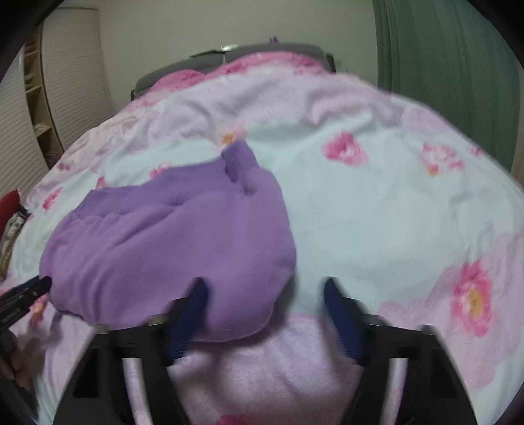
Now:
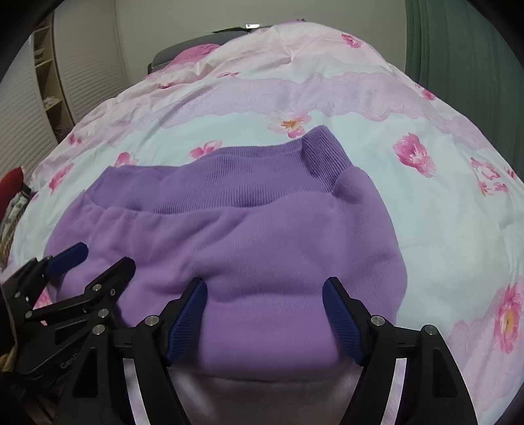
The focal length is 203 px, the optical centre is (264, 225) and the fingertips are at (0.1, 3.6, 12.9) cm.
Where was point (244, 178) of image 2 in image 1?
[181, 187]
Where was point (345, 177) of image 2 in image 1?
[247, 177]
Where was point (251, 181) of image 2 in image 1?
[184, 190]
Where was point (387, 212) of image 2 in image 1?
[283, 203]
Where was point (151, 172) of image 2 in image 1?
[120, 190]
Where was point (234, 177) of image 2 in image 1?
[174, 187]
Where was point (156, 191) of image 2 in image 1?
[121, 204]
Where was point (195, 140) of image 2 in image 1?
[152, 162]
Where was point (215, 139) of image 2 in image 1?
[166, 161]
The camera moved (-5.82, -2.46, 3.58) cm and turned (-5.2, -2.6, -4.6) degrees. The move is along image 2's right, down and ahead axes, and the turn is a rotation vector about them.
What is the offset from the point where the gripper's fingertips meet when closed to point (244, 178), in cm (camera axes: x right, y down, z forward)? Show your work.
Same point in image 1: (181, 187)
Lens distortion: too large to triangulate
Depth by eye ≈ 15.7 cm
Right of the camera = (x - centre x) · depth / focal length = (244 - 264) · 15.7 / 203 = -1.5 cm
Down from the camera = (y - centre y) · depth / focal length = (178 - 225) · 15.7 / 203 = -3.6 cm
Offset = (right, down, depth) - fingertips = (-1.5, -3.6, 15.7) - (0.1, 3.6, 12.9) = (-1.6, -7.2, 2.8) cm
If I closed now, would that point be between the fingertips? no
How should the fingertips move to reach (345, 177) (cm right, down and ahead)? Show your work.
Same point in image 1: (247, 177)
Lens distortion: too large to triangulate
Depth by eye ≈ 13.6 cm
Right of the camera ≈ 5.9 cm
Down from the camera ≈ -3.4 cm
Offset = (right, down, depth) - fingertips = (5.9, -3.4, 13.6) - (0.1, 3.6, 12.9) = (5.8, -7.0, 0.7) cm
If I closed now, would that point be between the fingertips? no
